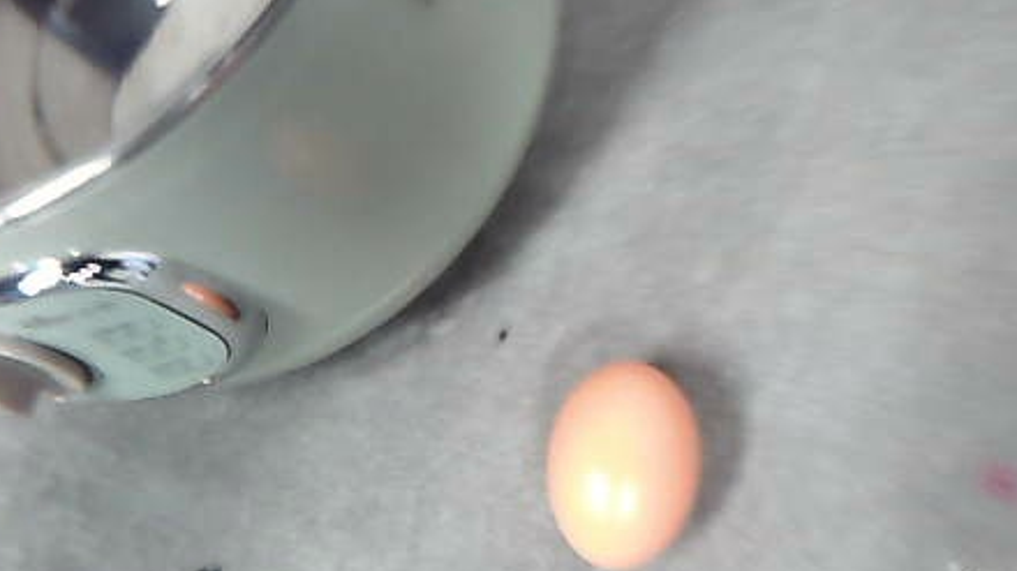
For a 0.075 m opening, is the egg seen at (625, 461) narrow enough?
Yes.
